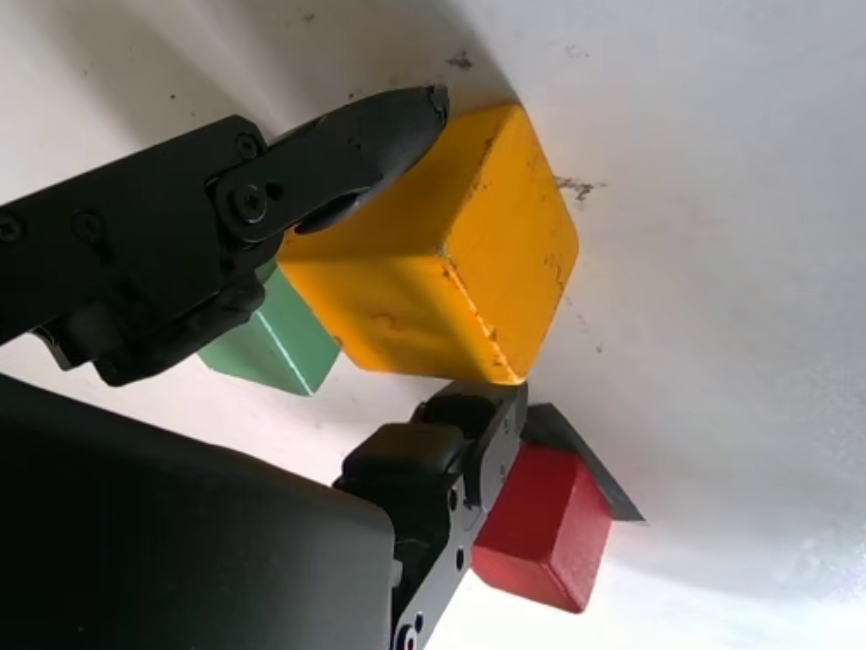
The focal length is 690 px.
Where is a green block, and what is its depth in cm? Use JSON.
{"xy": [281, 349], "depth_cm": 20.7}
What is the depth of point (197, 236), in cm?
9.2
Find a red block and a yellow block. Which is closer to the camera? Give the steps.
Red block: pixel (541, 541), depth ≈ 25.2 cm
Yellow block: pixel (439, 283), depth ≈ 14.2 cm
Compare the depths: 14.2 < 25.2
Answer: yellow block
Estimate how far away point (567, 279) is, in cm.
17.6
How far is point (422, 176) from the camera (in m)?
0.155
